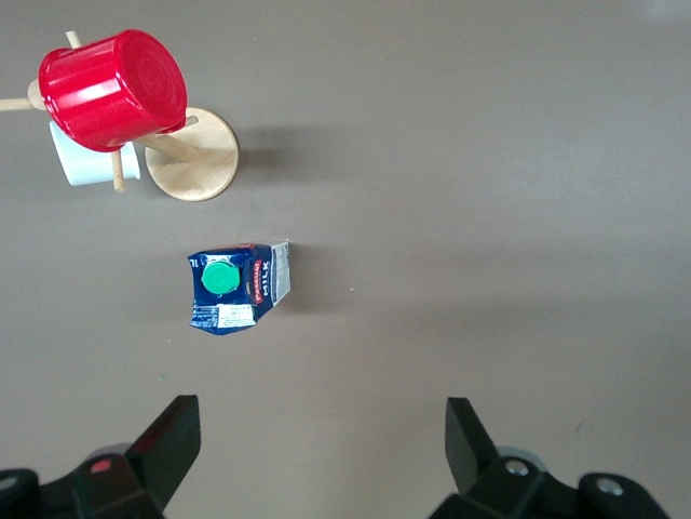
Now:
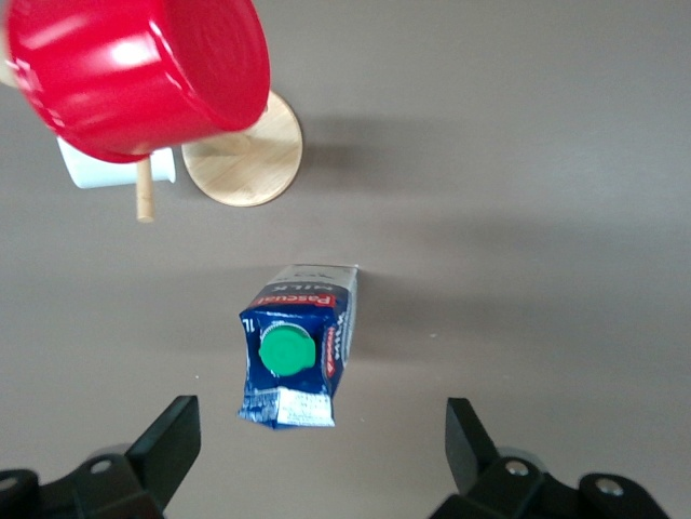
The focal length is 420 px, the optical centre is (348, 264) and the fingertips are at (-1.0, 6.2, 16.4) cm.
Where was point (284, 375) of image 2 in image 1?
[219, 293]
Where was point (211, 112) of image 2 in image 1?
[152, 117]
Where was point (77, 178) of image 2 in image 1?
[70, 178]
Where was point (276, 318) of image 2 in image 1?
[213, 258]
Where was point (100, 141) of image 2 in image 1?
[90, 138]
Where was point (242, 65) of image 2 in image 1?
[168, 90]
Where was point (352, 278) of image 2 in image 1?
[281, 245]
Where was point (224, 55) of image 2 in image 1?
[156, 86]
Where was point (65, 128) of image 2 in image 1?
[70, 131]
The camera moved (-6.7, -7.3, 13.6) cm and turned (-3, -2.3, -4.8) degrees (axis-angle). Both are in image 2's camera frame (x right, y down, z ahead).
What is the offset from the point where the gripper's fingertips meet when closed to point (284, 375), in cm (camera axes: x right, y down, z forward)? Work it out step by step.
Same point in image 1: (219, 293)
Lens distortion: small
With the camera's turn undone = (219, 293) rotated by (3, 2.3, 4.8) degrees = (236, 261)
Shift in y = 261 - 375 = -114 px
Pixels from centre = 261 - 264 = -3 px
Depth = (focal length · move down - pixels from centre · move ahead) / shift = (420 · (-7.3) - (-3) · 13.6) / (-114) = (-3066 - (-40.8)) / (-114) = -3025.2 / (-114) = 26.5 cm
Right of the camera = (x - centre x) · depth / focal length = (284 - 348) · 26.5 / 420 = -4.0 cm
Down from the camera = (y - centre y) · depth / focal length = (375 - 264) · 26.5 / 420 = 7.0 cm
From the fingertips = (right, down, depth) - fingertips = (-4.0, 7.0, 26.5) - (-1.0, 6.2, 16.4) = (-3.0, 0.8, 10.1) cm
Would the fingertips close on that exact spot? no
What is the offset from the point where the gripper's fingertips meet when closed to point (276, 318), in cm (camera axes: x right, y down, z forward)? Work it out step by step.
Same point in image 1: (213, 258)
Lens distortion: small
With the camera's turn undone = (213, 258) rotated by (3, 2.3, 4.8) degrees = (233, 226)
Shift in y = 226 - 318 = -92 px
Pixels from centre = 226 - 264 = -38 px
Depth = (focal length · move down - pixels from centre · move ahead) / shift = (420 · (-7.3) - (-38) · 13.6) / (-92) = (-3066 - (-516.8)) / (-92) = -2549.2 / (-92) = 27.7 cm
Right of the camera = (x - centre x) · depth / focal length = (276 - 348) · 27.7 / 420 = -4.7 cm
Down from the camera = (y - centre y) · depth / focal length = (318 - 264) · 27.7 / 420 = 3.6 cm
From the fingertips = (right, down, depth) - fingertips = (-4.7, 3.6, 27.7) - (-1.0, 6.2, 16.4) = (-3.7, -2.6, 11.3) cm
Would the fingertips close on that exact spot? no
